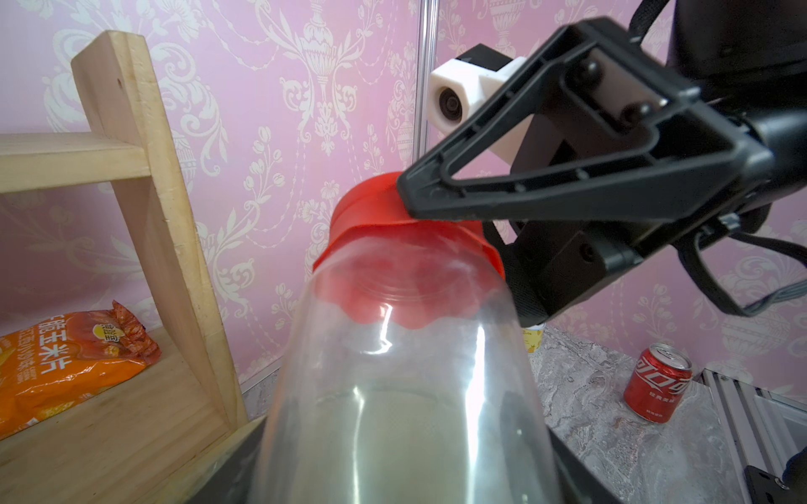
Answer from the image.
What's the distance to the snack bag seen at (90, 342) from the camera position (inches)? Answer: 10.7
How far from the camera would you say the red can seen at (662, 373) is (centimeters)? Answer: 45.2
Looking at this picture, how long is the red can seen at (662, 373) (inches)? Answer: 4.8
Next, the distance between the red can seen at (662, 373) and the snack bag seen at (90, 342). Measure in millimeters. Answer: 747
